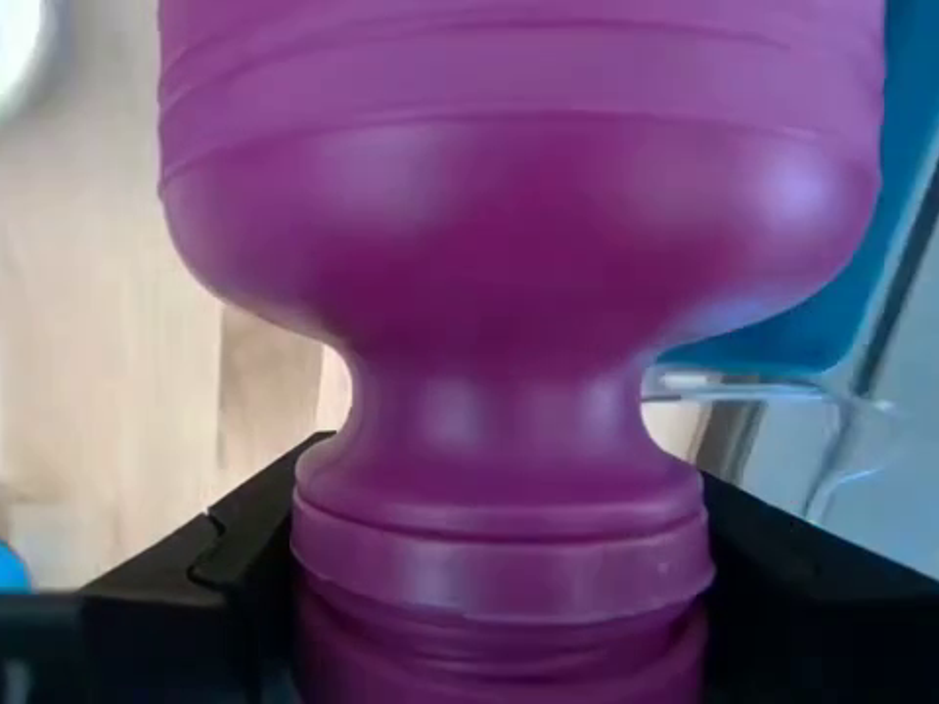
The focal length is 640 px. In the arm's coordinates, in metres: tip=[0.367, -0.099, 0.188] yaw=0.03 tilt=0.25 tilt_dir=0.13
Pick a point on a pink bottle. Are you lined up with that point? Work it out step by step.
Pink bottle: pixel (513, 188)
Going straight down, the gripper lands at: (473, 454)
Offset right in the picture ~ -0.012 m (measured in the arm's xy plane; from this camera angle, the point appears right of the landing spot)
Offset up in the picture ~ 0.048 m
Picture right, in the arm's axes = (cos(yaw), sin(yaw)) = (cos(0.03), sin(0.03)) = (1.000, 0.030)
Picture up, in the arm's axes = (-sin(yaw), cos(yaw)) = (-0.030, 1.000)
Move = offset right * picture right + offset up * picture up = -0.012 * (1.000, 0.030) + 0.048 * (-0.030, 1.000) = (-0.013, 0.048) m
New position = tip + move = (0.367, -0.099) + (-0.013, 0.048) = (0.354, -0.051) m
Distance to move = sqrt((-0.013)**2 + 0.048**2) = 0.050 m
Lined up (within 0.02 m)? 0.050 >= 0.02, so no
